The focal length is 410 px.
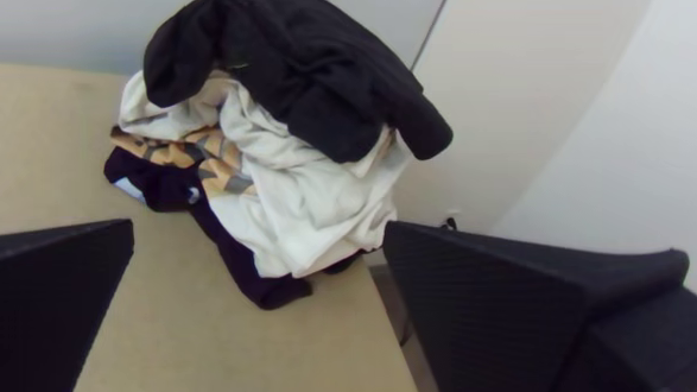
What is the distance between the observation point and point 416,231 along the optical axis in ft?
0.32

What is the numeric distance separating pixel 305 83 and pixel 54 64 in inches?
17.51

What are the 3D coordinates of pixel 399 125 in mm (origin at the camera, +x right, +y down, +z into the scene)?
(44, -59, 344)

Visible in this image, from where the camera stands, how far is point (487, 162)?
48.42 inches

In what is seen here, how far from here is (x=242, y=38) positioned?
270mm

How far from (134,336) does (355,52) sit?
28.9 cm

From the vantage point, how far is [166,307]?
316 millimetres

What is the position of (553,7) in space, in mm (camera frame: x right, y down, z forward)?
(529, -422, 834)

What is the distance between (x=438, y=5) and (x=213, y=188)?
0.58 metres

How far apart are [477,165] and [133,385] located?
1133 millimetres

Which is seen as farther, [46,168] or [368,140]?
[46,168]

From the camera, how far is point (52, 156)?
1.139ft

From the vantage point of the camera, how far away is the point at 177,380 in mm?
279

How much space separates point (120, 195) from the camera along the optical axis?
36.4cm

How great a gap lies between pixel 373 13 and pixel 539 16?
474 mm

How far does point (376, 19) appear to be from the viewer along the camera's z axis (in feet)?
2.20

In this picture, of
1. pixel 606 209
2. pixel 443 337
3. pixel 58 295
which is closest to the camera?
pixel 58 295

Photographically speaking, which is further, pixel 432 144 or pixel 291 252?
pixel 432 144

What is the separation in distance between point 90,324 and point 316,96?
242 millimetres

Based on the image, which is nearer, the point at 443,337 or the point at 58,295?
the point at 58,295

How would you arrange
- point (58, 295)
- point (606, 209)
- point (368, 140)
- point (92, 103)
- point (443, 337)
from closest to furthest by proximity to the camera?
point (58, 295)
point (443, 337)
point (368, 140)
point (92, 103)
point (606, 209)

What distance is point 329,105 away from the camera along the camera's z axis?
0.29 metres

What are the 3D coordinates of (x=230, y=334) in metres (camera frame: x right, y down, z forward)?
(-0.095, 0.123, 0.330)
